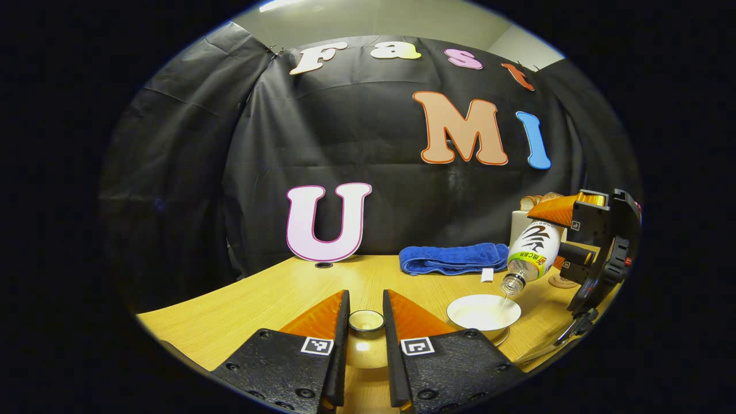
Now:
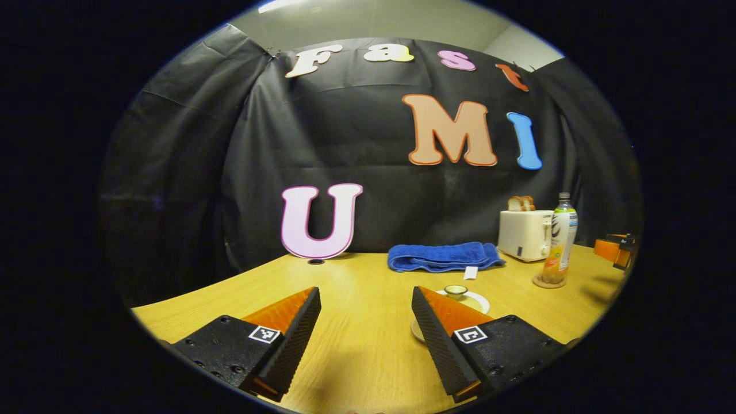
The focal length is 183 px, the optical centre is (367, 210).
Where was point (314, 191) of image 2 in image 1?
[320, 190]
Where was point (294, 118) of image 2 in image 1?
[299, 115]
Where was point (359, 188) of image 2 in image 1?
[368, 188]
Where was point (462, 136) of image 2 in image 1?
[473, 134]
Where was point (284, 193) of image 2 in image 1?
[289, 193]
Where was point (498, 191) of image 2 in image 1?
[510, 190]
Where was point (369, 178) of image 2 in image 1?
[378, 177]
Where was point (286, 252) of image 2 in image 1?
[292, 254]
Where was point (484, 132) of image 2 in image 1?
[495, 131]
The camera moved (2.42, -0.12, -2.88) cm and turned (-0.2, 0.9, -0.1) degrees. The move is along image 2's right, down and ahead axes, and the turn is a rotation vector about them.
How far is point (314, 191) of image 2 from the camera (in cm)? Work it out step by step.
Match in image 1: (320, 190)
Lens distortion: small
Corrected for the turn = (320, 190) rotated by (0.2, -0.9, 0.1) degrees = (317, 189)
Disparity in x = 317 - 314 = 3 px, too small to triangulate
Estimated depth ~ 68.6 cm
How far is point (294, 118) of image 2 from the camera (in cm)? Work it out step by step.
Match in image 1: (299, 115)
Lens distortion: too large to triangulate
Estimated depth ~ 67.8 cm
